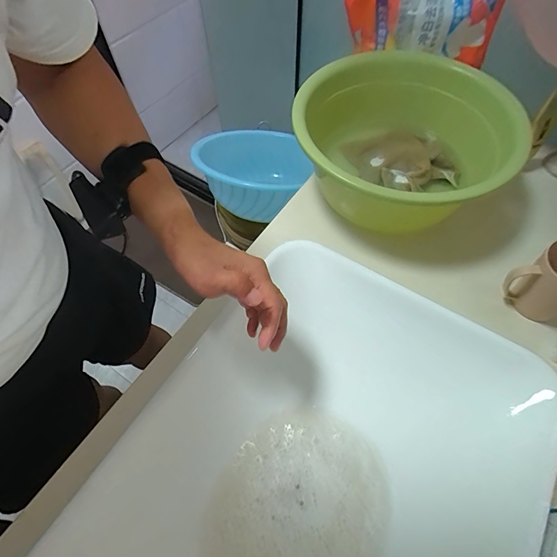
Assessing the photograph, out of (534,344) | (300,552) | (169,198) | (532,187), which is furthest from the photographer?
(532,187)

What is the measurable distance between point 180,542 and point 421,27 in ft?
2.671

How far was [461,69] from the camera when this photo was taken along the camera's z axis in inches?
22.82

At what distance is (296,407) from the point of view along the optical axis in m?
0.488

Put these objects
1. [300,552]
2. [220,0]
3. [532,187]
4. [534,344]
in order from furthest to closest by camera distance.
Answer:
[220,0] > [532,187] > [534,344] > [300,552]

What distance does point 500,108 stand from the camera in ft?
1.776

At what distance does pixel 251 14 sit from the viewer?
33.53 inches

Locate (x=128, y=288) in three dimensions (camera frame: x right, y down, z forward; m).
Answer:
(-0.308, 0.021, 0.720)

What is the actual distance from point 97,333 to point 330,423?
0.506 metres

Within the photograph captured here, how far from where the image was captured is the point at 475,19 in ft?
1.830

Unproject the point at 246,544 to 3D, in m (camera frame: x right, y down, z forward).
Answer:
(-0.038, 0.314, 0.414)

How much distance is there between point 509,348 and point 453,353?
63 millimetres

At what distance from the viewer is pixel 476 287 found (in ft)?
1.739

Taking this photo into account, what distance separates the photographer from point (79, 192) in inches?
14.50

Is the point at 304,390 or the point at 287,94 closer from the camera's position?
the point at 304,390

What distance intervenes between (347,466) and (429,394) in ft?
0.471

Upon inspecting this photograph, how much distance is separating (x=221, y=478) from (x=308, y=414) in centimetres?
13.7

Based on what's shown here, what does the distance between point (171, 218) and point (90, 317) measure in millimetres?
475

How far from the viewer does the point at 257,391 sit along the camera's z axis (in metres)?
0.482

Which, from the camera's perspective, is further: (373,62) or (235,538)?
(373,62)

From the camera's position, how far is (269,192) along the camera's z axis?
2.520 feet

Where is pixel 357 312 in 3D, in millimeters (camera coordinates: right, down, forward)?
(113, 48, 501)

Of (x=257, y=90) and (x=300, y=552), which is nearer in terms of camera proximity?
(x=300, y=552)
